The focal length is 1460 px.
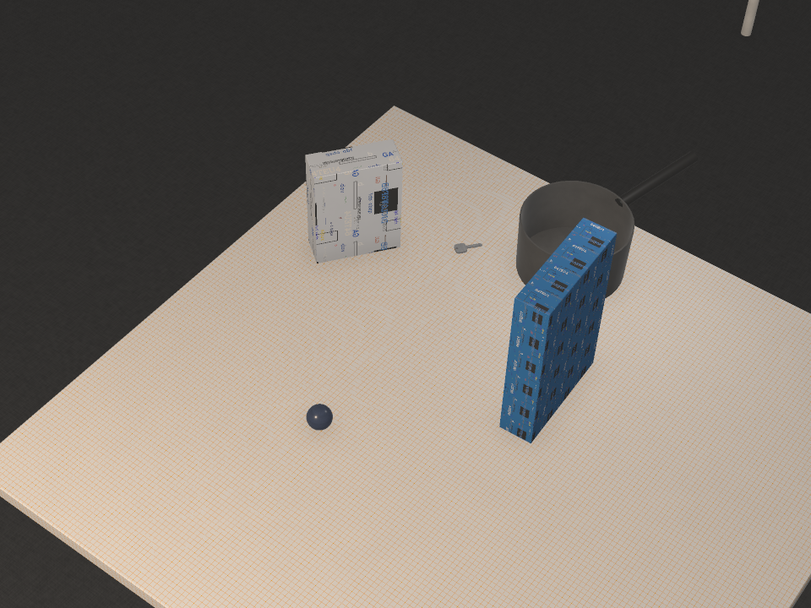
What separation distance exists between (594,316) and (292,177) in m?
1.49

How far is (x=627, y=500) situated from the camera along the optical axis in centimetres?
228.8

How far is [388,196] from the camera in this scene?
8.344 feet

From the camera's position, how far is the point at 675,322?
100.06 inches

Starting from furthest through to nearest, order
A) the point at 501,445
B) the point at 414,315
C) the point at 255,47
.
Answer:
the point at 255,47
the point at 414,315
the point at 501,445

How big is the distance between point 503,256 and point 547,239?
0.09 m

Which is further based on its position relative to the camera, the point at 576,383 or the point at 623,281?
the point at 623,281

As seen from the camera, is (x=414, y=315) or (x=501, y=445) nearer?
(x=501, y=445)

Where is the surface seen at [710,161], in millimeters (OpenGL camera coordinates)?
(779, 364, -3746)

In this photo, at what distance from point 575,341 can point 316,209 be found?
0.52 m

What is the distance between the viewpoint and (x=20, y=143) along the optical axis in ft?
12.24

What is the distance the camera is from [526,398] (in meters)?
2.29

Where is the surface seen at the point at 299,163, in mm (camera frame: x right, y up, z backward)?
(-268, 356, -3705)

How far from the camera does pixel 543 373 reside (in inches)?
88.08

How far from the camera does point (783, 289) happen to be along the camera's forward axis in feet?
11.32

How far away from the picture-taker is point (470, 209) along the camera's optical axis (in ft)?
8.91

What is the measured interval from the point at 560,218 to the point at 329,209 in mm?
438
